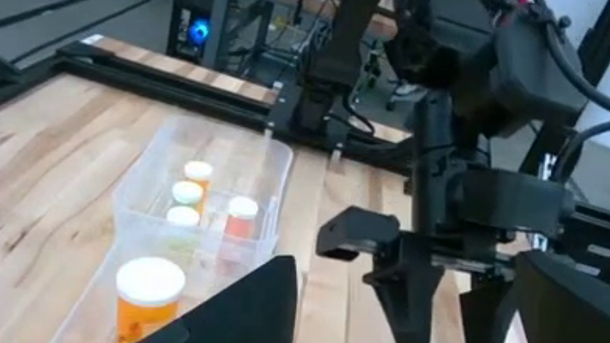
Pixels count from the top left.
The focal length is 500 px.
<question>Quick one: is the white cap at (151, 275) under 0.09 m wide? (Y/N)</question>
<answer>Y</answer>
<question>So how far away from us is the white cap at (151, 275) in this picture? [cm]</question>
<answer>35.7 cm</answer>
